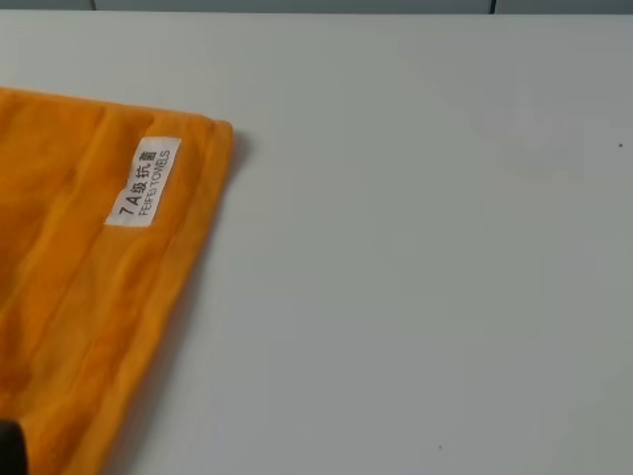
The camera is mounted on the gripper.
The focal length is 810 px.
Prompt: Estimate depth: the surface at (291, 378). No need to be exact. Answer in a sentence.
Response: The camera is separated from the surface at (291, 378) by 16 in.

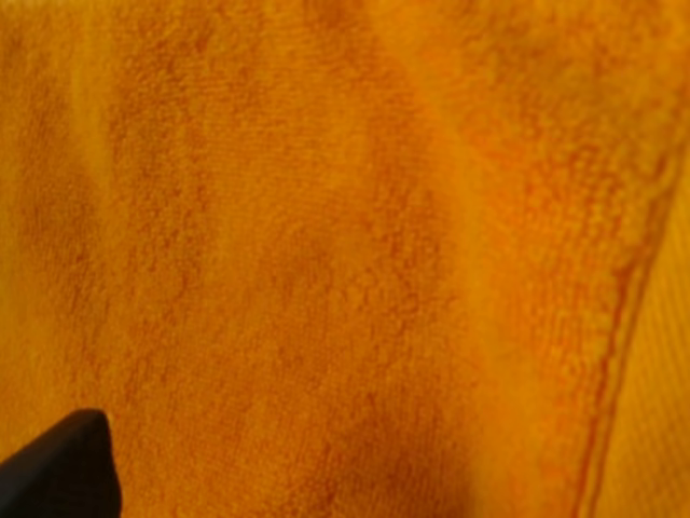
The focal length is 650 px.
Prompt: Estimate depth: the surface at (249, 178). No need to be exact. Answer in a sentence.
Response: The camera is separated from the surface at (249, 178) by 6 in.

